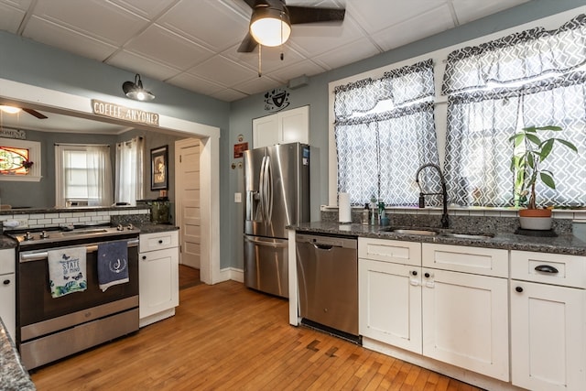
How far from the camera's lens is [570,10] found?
1.91 meters

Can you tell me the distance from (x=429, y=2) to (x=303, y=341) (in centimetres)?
279

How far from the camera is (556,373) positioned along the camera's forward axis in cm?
152

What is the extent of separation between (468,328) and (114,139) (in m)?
6.95

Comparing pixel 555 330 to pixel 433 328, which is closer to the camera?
pixel 555 330

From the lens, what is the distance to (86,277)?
218 centimetres

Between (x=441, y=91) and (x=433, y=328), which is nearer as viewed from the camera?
(x=433, y=328)

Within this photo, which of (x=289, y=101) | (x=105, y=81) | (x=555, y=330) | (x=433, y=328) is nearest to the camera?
(x=555, y=330)

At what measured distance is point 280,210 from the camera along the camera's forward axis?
324cm

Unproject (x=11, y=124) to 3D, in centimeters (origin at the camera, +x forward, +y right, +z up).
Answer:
(525, -525, 131)

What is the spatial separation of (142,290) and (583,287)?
10.2 feet

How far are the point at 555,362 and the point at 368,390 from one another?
1022 millimetres

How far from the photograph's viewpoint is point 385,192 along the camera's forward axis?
2.70 m

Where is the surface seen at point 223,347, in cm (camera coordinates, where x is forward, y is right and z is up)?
(226, -55, -122)

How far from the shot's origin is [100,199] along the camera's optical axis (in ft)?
19.7

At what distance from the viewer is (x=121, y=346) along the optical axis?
230 cm

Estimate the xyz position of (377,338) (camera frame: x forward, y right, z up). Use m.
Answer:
(2.13, 0.64, -1.08)

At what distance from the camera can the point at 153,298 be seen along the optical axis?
2654 mm

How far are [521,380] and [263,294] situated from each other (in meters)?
2.52

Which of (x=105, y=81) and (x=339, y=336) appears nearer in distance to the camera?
(x=339, y=336)

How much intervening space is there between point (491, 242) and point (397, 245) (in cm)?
56

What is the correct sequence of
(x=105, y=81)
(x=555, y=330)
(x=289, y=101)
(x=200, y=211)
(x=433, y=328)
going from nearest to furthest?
(x=555, y=330)
(x=433, y=328)
(x=105, y=81)
(x=289, y=101)
(x=200, y=211)

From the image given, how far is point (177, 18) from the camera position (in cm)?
217
